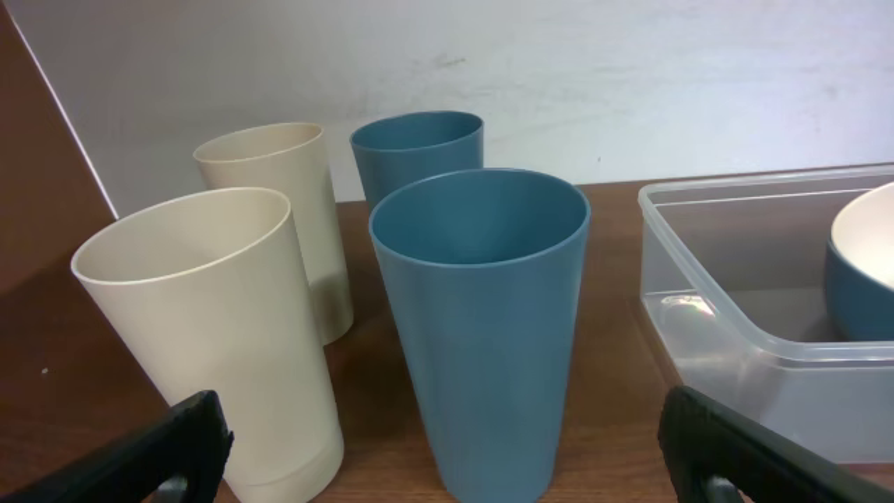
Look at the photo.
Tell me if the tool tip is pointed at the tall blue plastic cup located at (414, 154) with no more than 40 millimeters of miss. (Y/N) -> Y.
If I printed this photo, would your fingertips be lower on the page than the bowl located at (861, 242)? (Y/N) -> Y.
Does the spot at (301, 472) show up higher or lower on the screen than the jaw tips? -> Lower.
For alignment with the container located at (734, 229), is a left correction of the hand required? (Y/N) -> N.
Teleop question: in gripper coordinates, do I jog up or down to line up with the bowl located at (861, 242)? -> down
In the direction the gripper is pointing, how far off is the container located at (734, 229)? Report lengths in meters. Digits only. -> 0.256
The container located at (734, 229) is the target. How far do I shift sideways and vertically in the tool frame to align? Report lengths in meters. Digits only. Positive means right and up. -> [0.225, -0.068]
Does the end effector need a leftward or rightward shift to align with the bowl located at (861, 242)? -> right
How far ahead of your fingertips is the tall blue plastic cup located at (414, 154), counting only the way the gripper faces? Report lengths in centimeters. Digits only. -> 21.0
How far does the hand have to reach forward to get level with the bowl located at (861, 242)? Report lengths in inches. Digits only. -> 7.8
